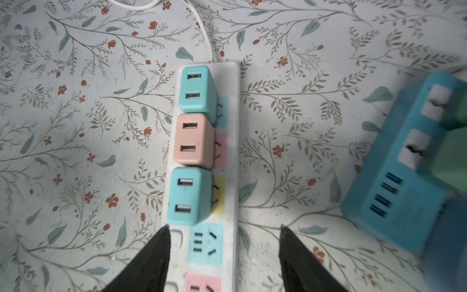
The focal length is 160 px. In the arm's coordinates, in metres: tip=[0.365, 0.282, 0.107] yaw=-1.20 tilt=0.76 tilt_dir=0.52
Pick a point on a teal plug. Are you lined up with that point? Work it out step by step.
Teal plug: pixel (189, 196)
Spot straight below the gripper: (233, 218)
Error right in the picture ~ -0.029 m
Error up in the picture ~ 0.020 m
Picture right, in the arm's axes = (cos(yaw), sin(yaw)) = (cos(-1.20), sin(-1.20)) = (0.362, -0.932)
Picture up, in the arm's axes = (-sin(yaw), cos(yaw)) = (0.932, 0.362)
Move = error right * picture right + error up * picture up = -0.029 * (0.362, -0.932) + 0.020 * (0.932, 0.362) = (0.008, 0.034) m
Goal = tip + move = (0.365, 0.282) + (0.008, 0.034) = (0.373, 0.316) m
Distance to move = sqrt(0.008**2 + 0.034**2) = 0.035 m
Lined up (within 0.02 m)? 0.035 >= 0.02, so no
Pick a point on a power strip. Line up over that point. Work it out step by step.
Power strip: pixel (232, 151)
Spot straight below the gripper: (233, 218)
Error right in the picture ~ 0.001 m
Error up in the picture ~ 0.061 m
Picture right, in the arm's axes = (cos(yaw), sin(yaw)) = (cos(-1.20), sin(-1.20)) = (0.362, -0.932)
Picture up, in the arm's axes = (-sin(yaw), cos(yaw)) = (0.932, 0.362)
Move = error right * picture right + error up * picture up = 0.001 * (0.362, -0.932) + 0.061 * (0.932, 0.362) = (0.057, 0.021) m
Goal = tip + move = (0.365, 0.282) + (0.057, 0.021) = (0.422, 0.303) m
Distance to move = sqrt(0.057**2 + 0.021**2) = 0.061 m
Already lined up (within 0.02 m)? 0.061 >= 0.02, so no
